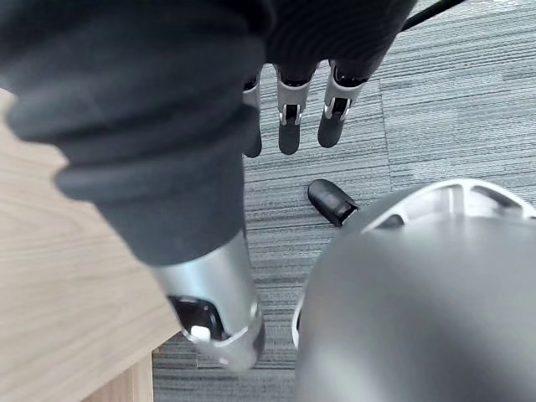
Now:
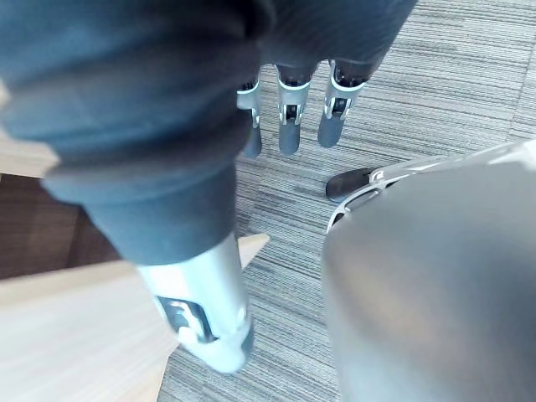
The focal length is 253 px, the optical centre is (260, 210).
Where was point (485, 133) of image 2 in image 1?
[371, 182]
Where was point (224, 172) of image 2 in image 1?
on the gripper
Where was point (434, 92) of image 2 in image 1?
[315, 160]
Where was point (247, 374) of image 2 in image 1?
out of view
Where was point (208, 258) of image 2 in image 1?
on the gripper
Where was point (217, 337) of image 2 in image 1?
on the gripper
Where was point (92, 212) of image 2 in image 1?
on the gripper
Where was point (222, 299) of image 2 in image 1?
on the gripper
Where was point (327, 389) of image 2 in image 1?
out of view
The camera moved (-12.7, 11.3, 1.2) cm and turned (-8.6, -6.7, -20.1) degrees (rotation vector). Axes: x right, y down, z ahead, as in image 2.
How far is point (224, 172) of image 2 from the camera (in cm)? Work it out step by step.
Match in image 1: it moves with the camera, so can't triangulate
Depth by eye ~ 5.7 cm
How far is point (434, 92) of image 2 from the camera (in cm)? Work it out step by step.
Match in image 1: (315, 160)
Lens distortion: small
Without the rotation = (315, 160) rotated by (8.6, 6.7, 20.1) degrees = (371, 147)
Parallax in x = 371 - 434 = -63 px
Pixels from centre = 371 - 260 = 111 px
Depth = (focal length * move right - pixels from centre * move ahead) / parallax = (253 * (-12.7) - 111 * 1.2) / (-63) = (-3213.1 - 133.2) / (-63) = -3346.3 / (-63) = 53.1 cm
